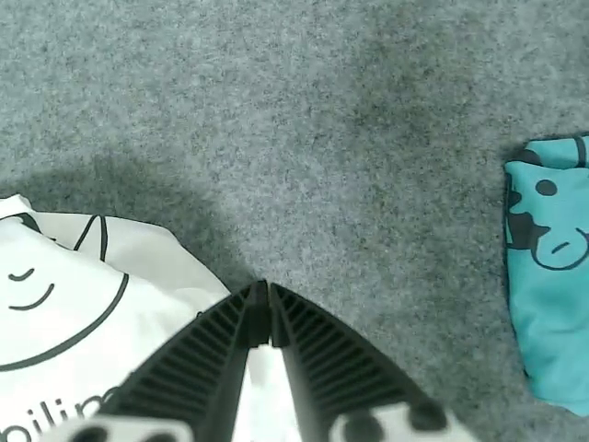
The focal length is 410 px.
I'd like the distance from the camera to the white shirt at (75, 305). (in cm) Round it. About 19 centimeters
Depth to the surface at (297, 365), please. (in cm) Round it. About 10 centimeters
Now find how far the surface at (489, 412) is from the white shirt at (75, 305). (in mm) About 249 millimeters
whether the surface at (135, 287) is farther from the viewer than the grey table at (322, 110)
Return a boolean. False
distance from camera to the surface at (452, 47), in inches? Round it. About 10 inches
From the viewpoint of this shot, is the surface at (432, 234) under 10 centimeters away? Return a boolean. False
